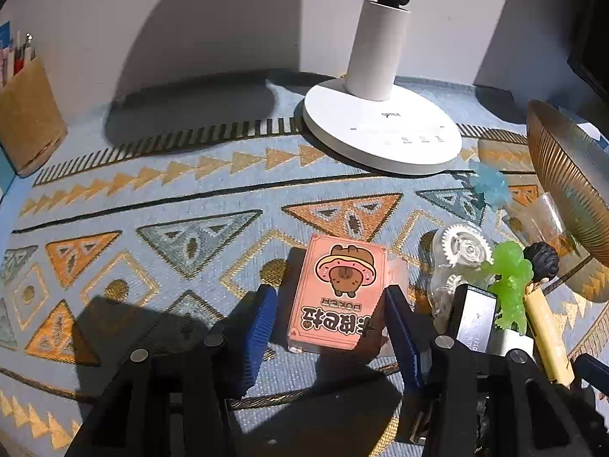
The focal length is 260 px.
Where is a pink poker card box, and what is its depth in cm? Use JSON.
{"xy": [341, 285], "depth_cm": 11.3}
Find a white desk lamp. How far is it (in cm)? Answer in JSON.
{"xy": [378, 124], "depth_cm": 21.0}
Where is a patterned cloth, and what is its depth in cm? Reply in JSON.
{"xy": [137, 243], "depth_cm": 13.2}
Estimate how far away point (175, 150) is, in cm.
18.5
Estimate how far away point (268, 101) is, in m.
0.243
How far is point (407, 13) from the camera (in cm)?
16.7
